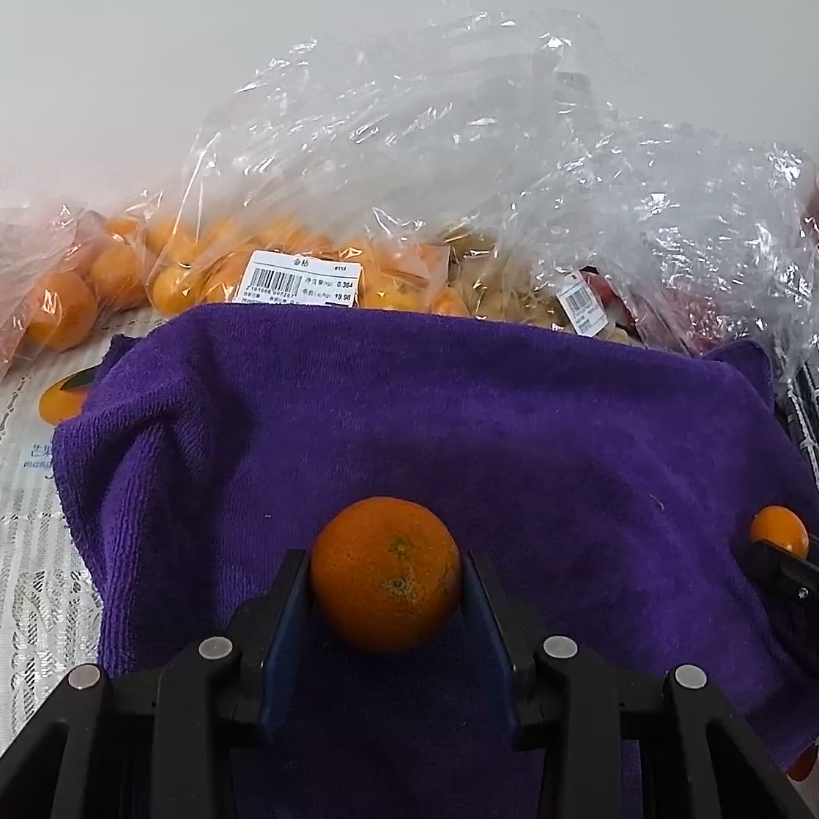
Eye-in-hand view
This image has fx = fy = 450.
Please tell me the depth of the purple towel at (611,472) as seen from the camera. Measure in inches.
7.5 inches
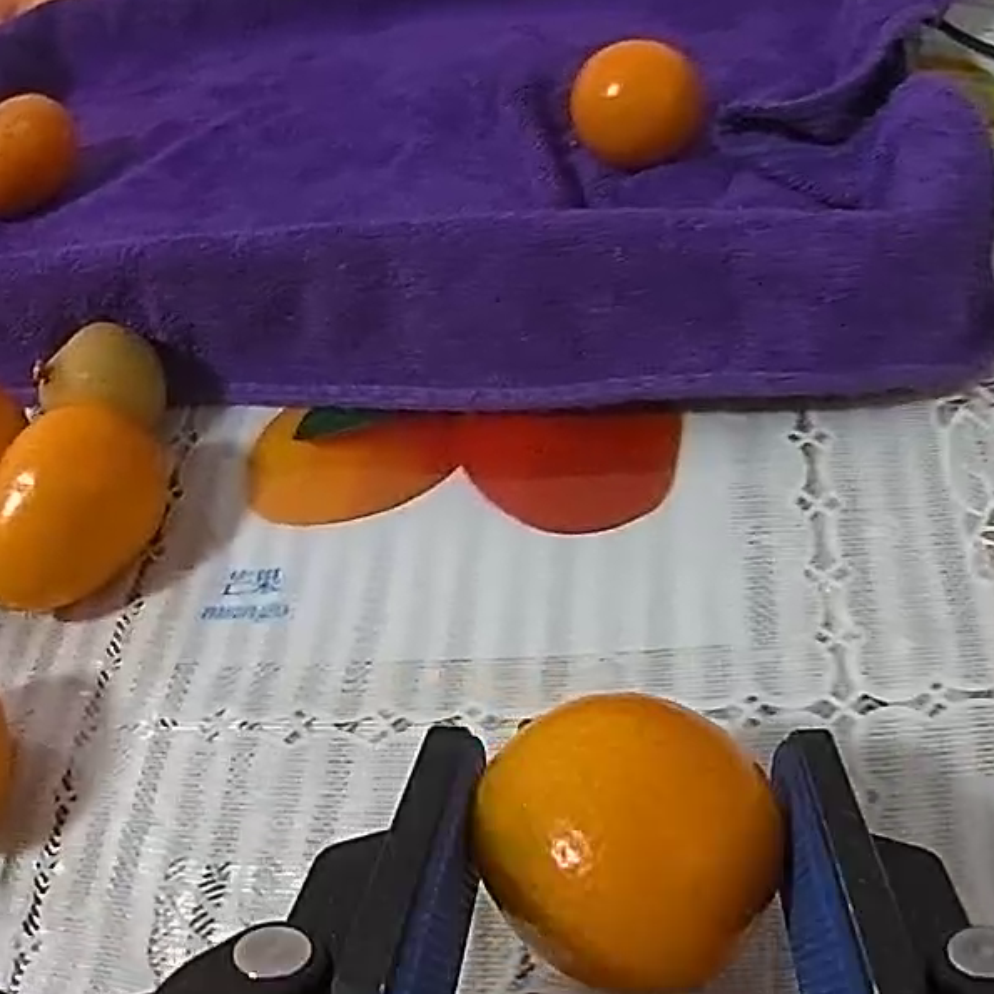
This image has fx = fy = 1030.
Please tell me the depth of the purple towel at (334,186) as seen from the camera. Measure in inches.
10.1 inches
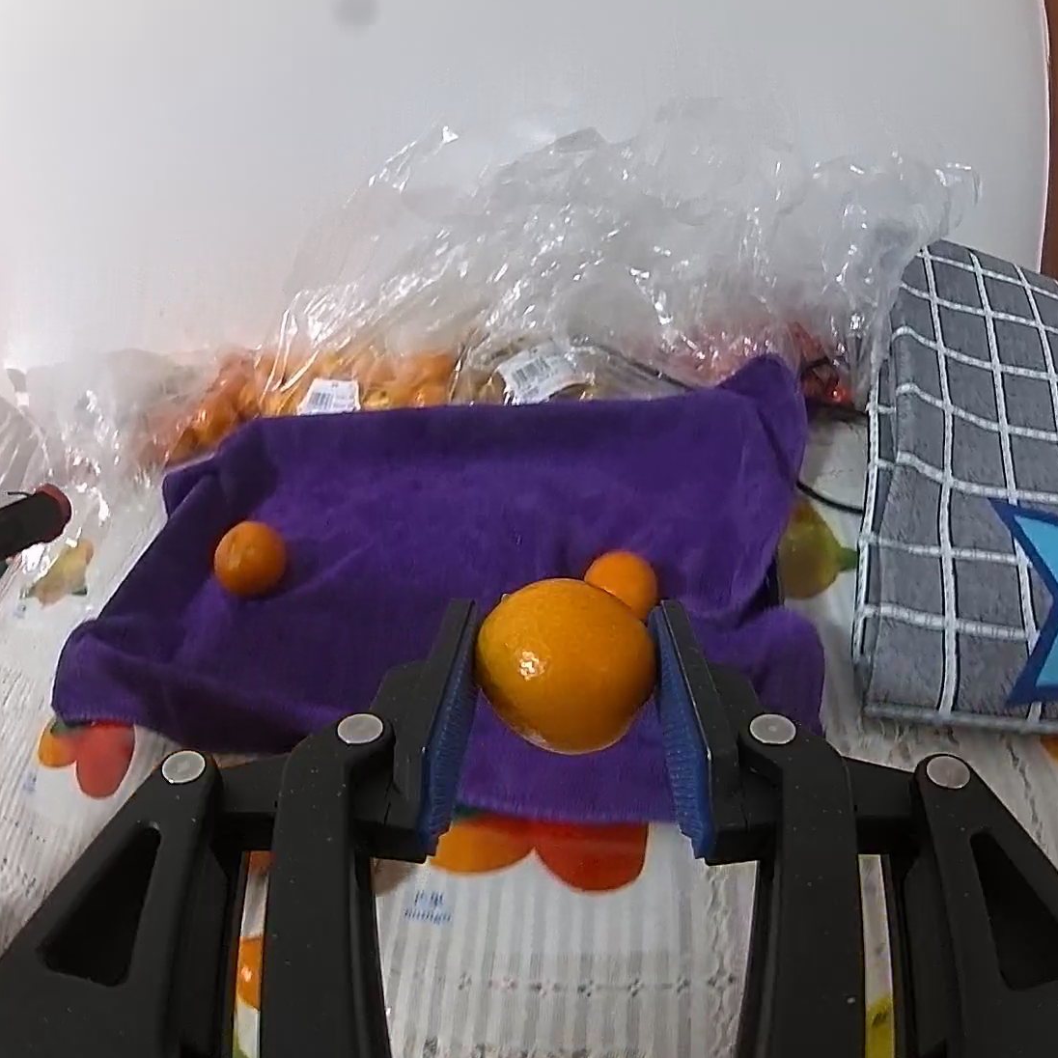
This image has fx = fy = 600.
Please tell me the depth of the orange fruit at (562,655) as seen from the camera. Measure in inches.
3.9 inches
